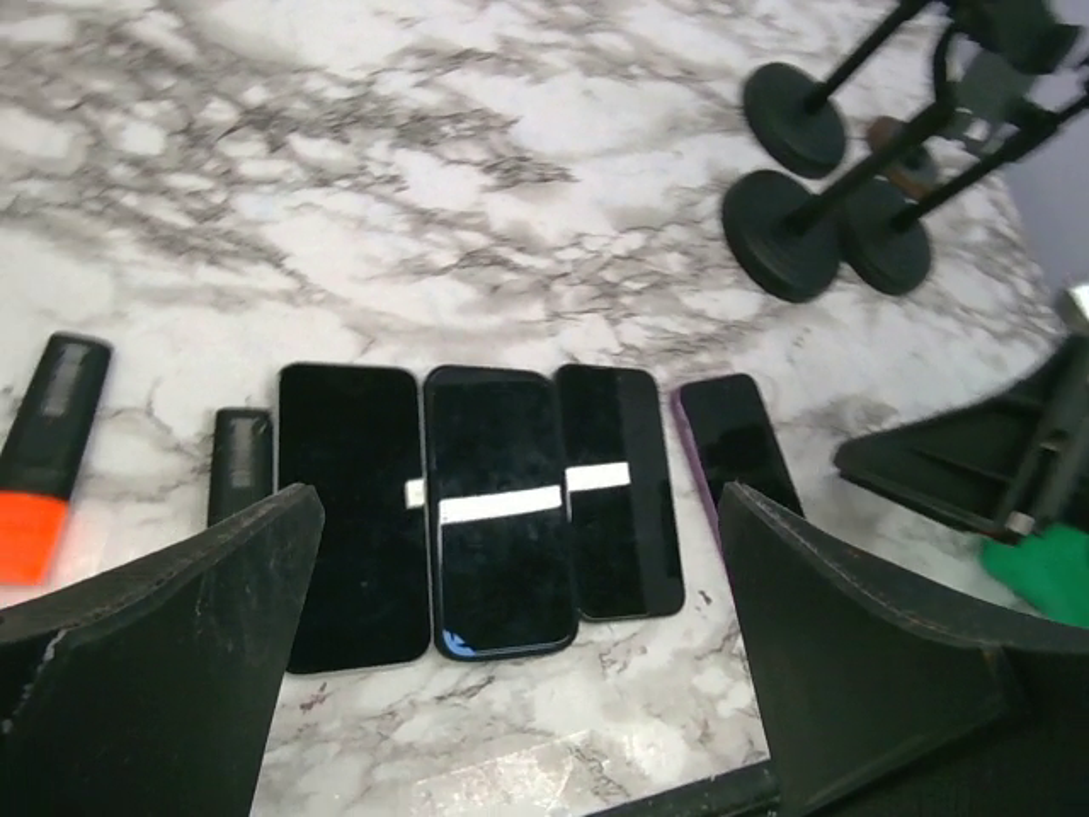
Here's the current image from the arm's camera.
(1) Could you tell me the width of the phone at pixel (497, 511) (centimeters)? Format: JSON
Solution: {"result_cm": 7.4}
